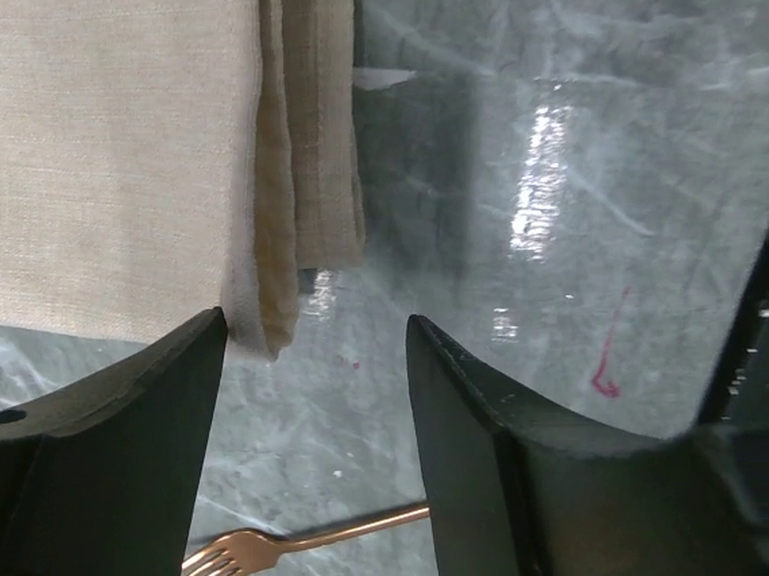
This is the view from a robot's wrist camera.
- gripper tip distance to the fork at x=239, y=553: 14.4 cm.
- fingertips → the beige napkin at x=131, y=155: 7.8 cm.
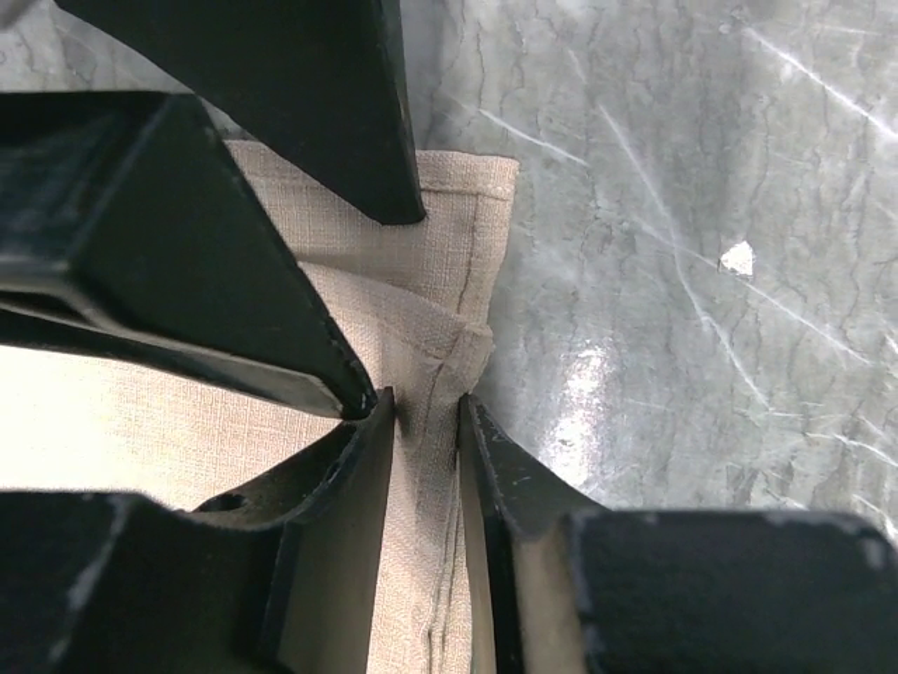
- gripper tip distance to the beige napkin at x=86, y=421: 10.4 cm.
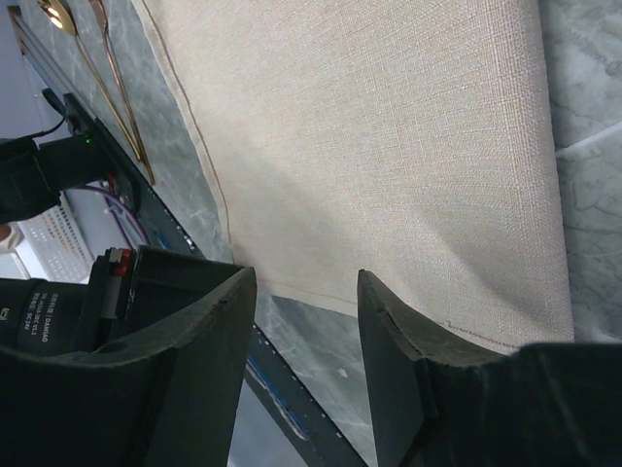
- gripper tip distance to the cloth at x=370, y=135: 7.6 cm.
